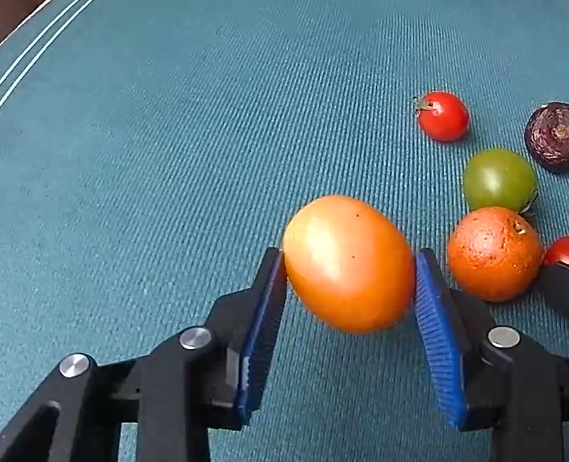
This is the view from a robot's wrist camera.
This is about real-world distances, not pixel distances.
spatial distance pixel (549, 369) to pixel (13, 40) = 0.362 metres
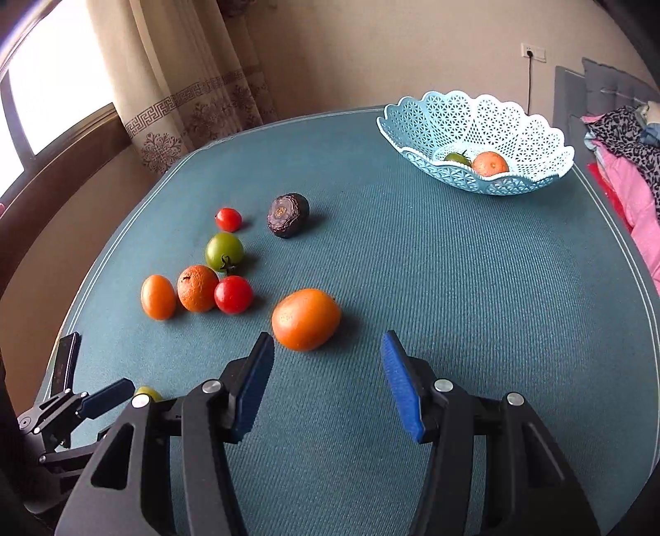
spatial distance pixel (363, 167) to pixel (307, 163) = 0.081 metres
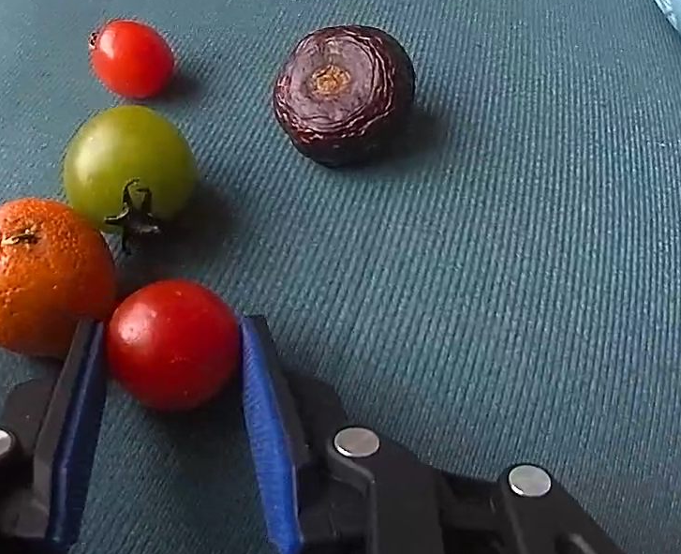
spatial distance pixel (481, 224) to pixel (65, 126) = 0.137 metres
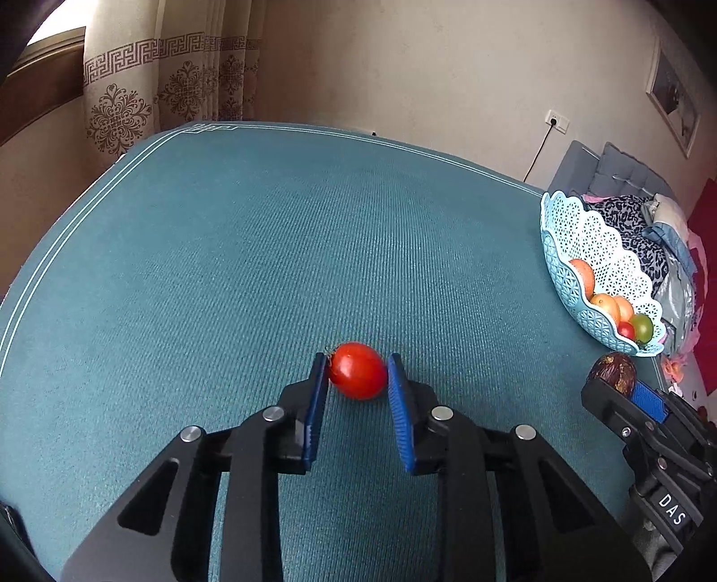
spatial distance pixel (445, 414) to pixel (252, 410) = 0.090 metres
